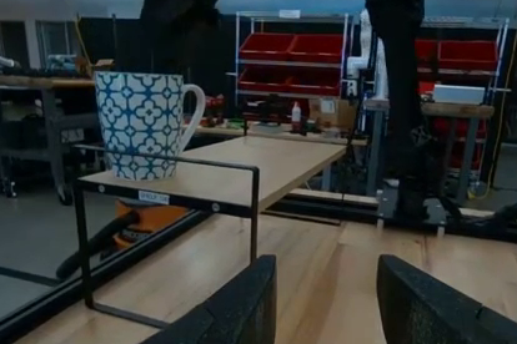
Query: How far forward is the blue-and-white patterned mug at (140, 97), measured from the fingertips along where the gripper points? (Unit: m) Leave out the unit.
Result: 0.297
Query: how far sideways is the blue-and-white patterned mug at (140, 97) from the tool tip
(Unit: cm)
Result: left 16.0
